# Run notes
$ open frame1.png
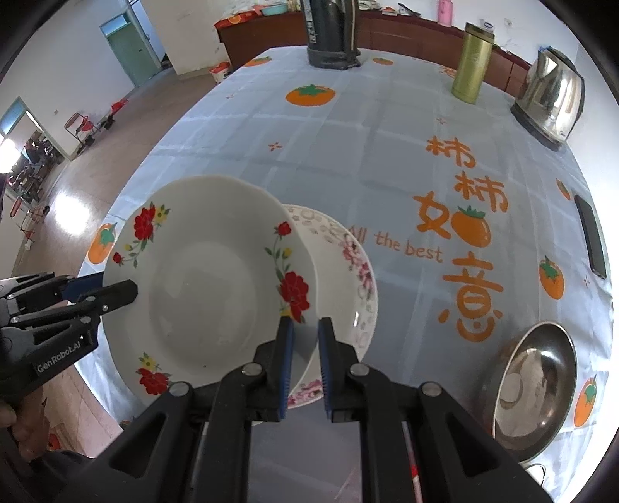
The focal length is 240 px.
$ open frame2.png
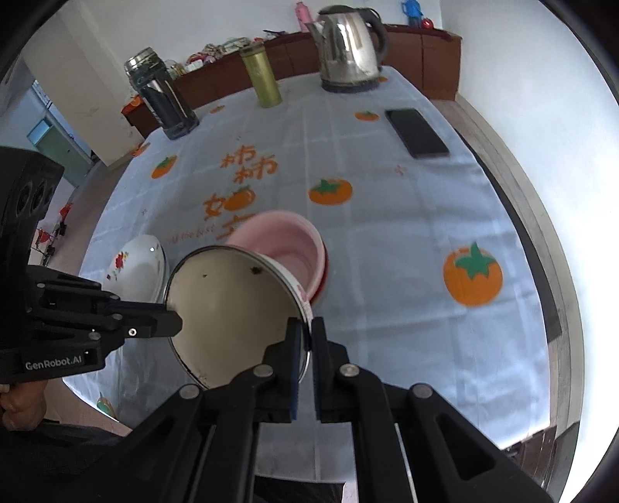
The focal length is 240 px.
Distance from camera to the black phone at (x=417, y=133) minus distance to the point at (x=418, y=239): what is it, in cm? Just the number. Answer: 7.9
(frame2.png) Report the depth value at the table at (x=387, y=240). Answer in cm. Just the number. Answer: 27.8
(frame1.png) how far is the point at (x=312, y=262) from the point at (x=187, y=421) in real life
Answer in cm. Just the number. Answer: 9.4
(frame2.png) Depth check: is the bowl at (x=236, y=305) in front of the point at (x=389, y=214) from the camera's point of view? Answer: Yes.
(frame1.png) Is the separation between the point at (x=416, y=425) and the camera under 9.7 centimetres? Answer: Yes.
